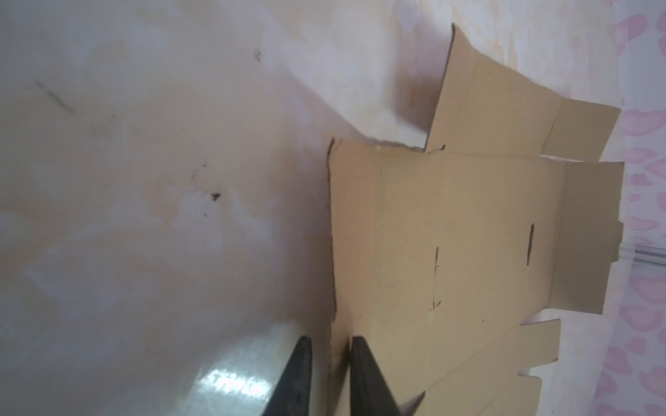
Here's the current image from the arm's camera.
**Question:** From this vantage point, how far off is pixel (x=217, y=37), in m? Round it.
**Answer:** 0.08

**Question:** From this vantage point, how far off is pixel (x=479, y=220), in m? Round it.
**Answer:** 0.18

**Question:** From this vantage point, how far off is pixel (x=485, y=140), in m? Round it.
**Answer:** 0.17

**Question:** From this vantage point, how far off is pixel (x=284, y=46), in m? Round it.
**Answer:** 0.09

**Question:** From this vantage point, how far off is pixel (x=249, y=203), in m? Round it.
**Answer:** 0.09

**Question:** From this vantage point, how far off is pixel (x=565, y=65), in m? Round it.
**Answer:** 0.24

